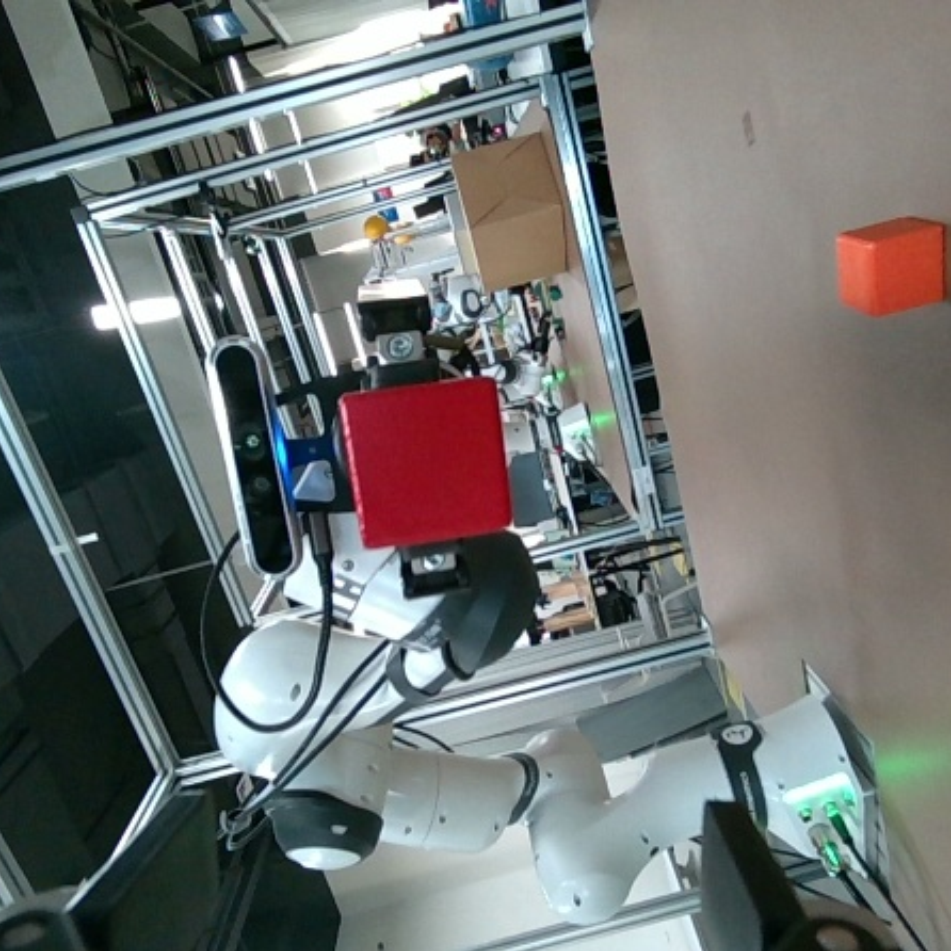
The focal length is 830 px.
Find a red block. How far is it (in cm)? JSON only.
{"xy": [890, 265], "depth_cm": 51.9}
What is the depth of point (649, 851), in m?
0.919
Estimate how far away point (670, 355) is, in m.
1.373
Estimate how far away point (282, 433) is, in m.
0.349
